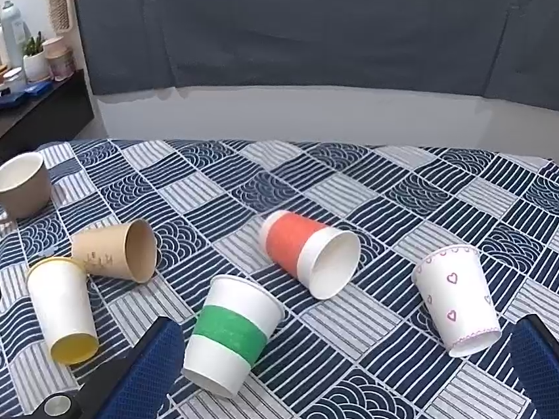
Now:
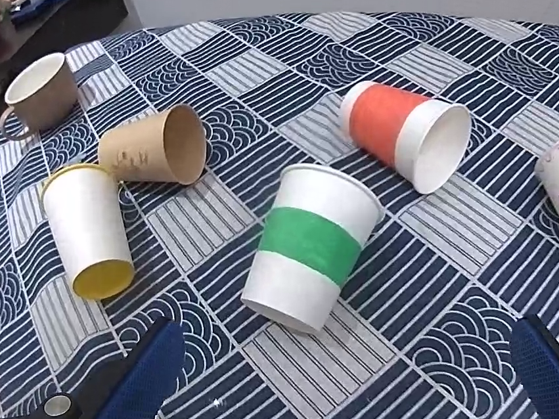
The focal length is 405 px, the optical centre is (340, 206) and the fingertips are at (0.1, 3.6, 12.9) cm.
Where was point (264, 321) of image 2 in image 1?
[196, 388]
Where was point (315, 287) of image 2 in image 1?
[234, 364]
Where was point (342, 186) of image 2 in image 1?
[254, 293]
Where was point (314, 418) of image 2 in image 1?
out of view
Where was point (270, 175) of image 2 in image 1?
[206, 280]
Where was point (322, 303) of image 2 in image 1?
[239, 376]
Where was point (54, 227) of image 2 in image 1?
[36, 305]
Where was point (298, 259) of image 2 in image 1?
[222, 343]
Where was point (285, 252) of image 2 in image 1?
[212, 337]
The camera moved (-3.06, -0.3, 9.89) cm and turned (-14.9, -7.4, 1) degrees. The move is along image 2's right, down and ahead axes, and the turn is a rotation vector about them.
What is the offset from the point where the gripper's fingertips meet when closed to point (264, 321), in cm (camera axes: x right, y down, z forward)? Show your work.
Match in image 1: (196, 388)
Lens distortion: too large to triangulate
Depth ~ 26.4 cm
Right of the camera ~ -5.2 cm
Down from the camera ~ 7.8 cm
Offset = (right, down, depth) - fingertips = (-5.2, 7.8, 26.4) - (0.1, 3.6, 12.9) = (-5.3, 4.2, 13.5) cm
Would closing now pinch that exact spot? no
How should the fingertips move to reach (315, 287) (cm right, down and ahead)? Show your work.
Match in image 1: (234, 364)
Lens distortion: too large to triangulate
Depth ~ 22.8 cm
Right of the camera = (x - centre x) * depth / focal length = (315 - 340) * 22.8 / 405 = -1.4 cm
Down from the camera = (y - centre y) * depth / focal length = (287 - 206) * 22.8 / 405 = 4.6 cm
Offset = (right, down, depth) - fingertips = (-1.4, 4.6, 22.8) - (0.1, 3.6, 12.9) = (-1.5, 1.0, 9.9) cm
Would closing now pinch that exact spot? no
